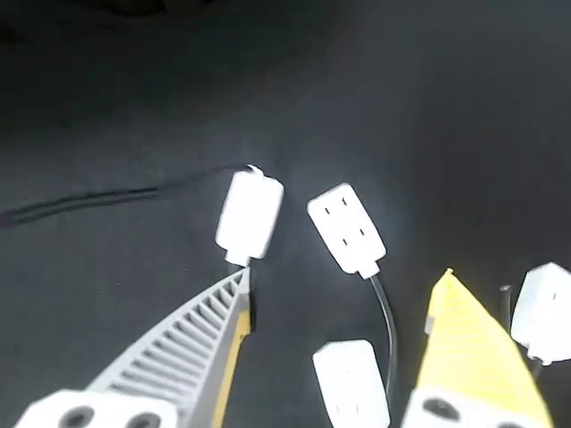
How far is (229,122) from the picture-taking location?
271mm

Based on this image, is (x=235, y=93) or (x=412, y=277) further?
(x=235, y=93)

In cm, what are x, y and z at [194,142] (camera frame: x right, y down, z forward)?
(-5.4, -4.5, 26.9)

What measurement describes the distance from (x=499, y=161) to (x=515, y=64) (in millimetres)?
70

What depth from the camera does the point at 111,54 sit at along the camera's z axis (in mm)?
281

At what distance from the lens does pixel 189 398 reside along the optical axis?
0.258 ft

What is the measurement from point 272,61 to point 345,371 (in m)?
0.203

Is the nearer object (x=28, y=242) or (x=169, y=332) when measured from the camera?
(x=169, y=332)

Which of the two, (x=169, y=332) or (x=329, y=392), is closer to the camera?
(x=169, y=332)

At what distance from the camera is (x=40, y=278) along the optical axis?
25.6 cm

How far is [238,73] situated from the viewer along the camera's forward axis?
0.277 meters

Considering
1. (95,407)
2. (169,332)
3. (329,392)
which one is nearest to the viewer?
(95,407)

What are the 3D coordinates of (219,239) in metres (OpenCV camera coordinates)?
(-0.034, 0.018, 0.244)

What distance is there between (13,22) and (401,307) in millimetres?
328

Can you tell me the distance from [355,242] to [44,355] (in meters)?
0.202

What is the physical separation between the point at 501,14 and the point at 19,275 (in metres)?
0.364

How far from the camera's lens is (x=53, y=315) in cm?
25.2

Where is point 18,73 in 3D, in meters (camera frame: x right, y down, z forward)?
(-0.178, -0.094, 0.280)

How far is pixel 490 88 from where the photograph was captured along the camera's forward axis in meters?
0.272

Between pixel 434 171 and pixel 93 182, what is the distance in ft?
0.726

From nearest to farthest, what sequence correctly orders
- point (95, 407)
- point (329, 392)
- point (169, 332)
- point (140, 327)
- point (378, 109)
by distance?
1. point (95, 407)
2. point (169, 332)
3. point (329, 392)
4. point (140, 327)
5. point (378, 109)

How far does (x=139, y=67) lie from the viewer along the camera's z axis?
279 mm

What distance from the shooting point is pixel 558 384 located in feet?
0.791
